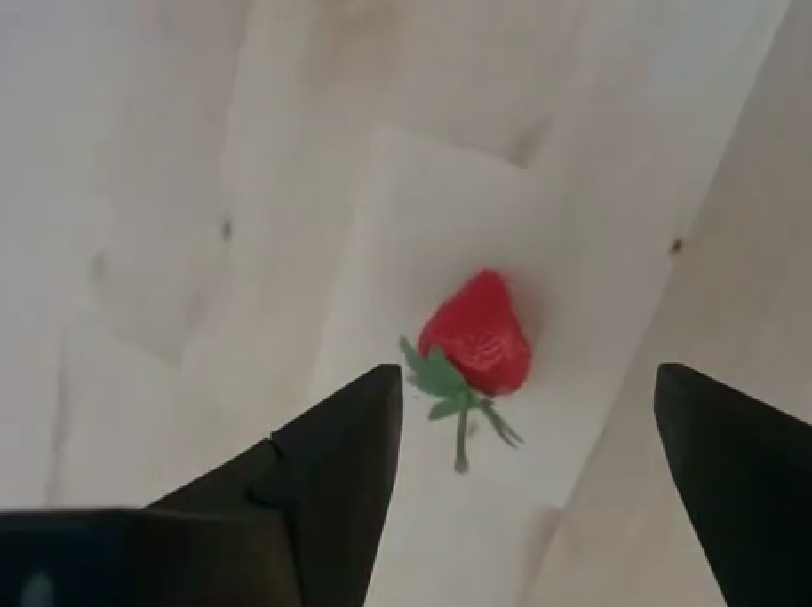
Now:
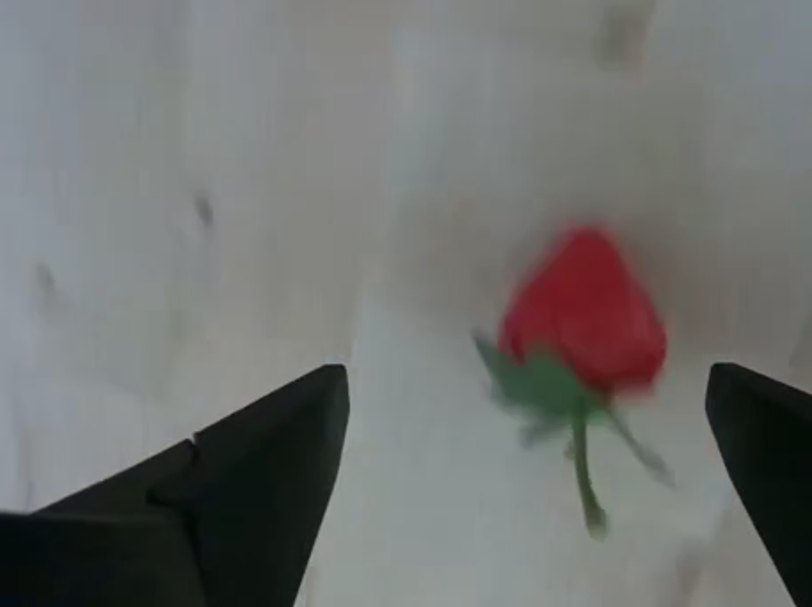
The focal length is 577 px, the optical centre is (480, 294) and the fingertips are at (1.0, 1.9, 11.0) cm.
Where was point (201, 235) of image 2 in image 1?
[221, 247]
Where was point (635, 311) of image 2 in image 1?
[509, 337]
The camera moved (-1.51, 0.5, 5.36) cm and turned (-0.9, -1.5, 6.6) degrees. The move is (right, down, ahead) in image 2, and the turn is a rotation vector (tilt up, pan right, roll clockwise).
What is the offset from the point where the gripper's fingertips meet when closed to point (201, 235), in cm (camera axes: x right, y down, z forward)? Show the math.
Match in image 1: (221, 247)
Lens distortion: small
Without the rotation = (221, 247) rotated by (0.9, 1.5, -6.6) degrees = (235, 267)
Disparity in x = 235 - 201 = 34 px
Pixels from centre = 235 - 480 = -245 px
Depth = (focal length * move right - pixels from centre * move ahead) / disparity = (577 * (-1.51) - (-245) * 5.36) / 34 = (-871.27 - (-1313.2)) / 34 = 441.93 / 34 = 13.0 cm
Right of the camera = (x - centre x) * depth / focal length = (201 - 480) * 13.0 / 577 = -6.3 cm
Down from the camera = (y - centre y) * depth / focal length = (235 - 294) * 13.0 / 577 = -1.3 cm
From the fingertips = (right, down, depth) - fingertips = (-6.3, -1.3, 13.0) - (1.0, 1.9, 11.0) = (-7.3, -3.2, 2.0) cm
Between the fingers? no
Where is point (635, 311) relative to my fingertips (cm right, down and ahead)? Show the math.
Match in image 1: (509, 337)
Lens distortion: small
Without the rotation = (509, 337) rotated by (0.9, 1.5, -6.6) degrees = (528, 323)
Disparity in x = 528 - 635 = -107 px
Pixels from centre = 528 - 480 = 48 px
Depth = (focal length * move right - pixels from centre * move ahead) / disparity = (577 * (-1.51) - 48 * 5.36) / (-107) = (-871.27 - 257.28) / (-107) = -1128.55 / (-107) = 10.5 cm
Right of the camera = (x - centre x) * depth / focal length = (635 - 480) * 10.5 / 577 = 2.8 cm
Down from the camera = (y - centre y) * depth / focal length = (311 - 294) * 10.5 / 577 = 0.3 cm
From the fingertips = (right, down, depth) - fingertips = (2.8, 0.3, 10.5) - (1.0, 1.9, 11.0) = (1.8, -1.6, -0.5) cm
Between the fingers? maybe
